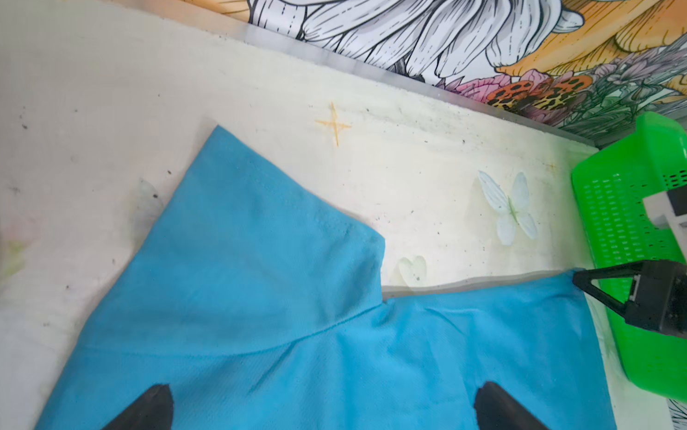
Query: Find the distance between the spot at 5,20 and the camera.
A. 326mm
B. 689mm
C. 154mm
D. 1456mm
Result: C.
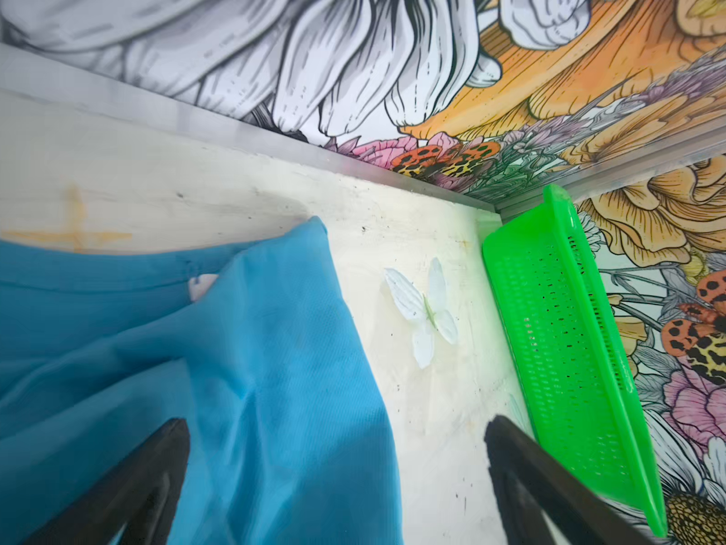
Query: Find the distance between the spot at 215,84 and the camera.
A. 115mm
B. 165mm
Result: B.
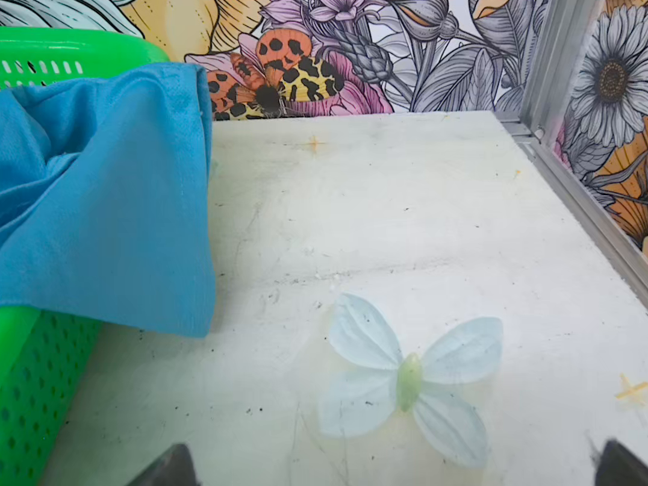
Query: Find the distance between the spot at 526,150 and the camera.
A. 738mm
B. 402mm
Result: B.
